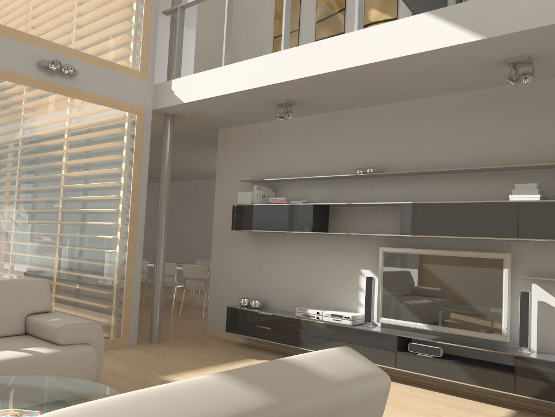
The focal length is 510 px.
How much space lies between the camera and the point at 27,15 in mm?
4894

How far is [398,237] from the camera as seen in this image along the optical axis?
4993mm

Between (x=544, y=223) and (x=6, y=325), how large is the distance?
414 centimetres

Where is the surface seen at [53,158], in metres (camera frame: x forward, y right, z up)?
(5.07, -2.22, 0.50)

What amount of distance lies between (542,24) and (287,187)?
3275 mm

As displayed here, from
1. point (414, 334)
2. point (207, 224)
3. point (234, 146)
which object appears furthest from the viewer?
point (207, 224)

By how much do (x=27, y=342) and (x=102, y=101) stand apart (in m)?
2.76

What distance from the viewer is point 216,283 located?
6.61 m

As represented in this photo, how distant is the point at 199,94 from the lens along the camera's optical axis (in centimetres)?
543

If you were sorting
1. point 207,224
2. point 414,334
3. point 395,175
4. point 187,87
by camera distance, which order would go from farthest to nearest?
point 207,224
point 187,87
point 395,175
point 414,334

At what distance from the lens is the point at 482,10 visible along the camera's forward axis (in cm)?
352

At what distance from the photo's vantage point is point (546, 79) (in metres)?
4.23

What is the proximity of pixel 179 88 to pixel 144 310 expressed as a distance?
4277 millimetres

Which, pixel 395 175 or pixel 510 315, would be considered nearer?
pixel 510 315

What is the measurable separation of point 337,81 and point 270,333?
108 inches

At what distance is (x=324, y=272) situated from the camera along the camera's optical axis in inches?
218

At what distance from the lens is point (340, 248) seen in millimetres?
5419

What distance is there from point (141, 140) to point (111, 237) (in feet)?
3.79

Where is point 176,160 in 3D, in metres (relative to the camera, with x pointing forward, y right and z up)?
(9.76, -1.93, 0.92)

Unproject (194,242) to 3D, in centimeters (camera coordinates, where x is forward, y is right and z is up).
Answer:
(1273, -206, -84)

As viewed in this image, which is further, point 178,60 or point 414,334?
point 178,60

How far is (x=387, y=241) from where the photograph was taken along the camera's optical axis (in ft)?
16.6

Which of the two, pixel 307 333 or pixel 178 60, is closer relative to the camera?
pixel 307 333
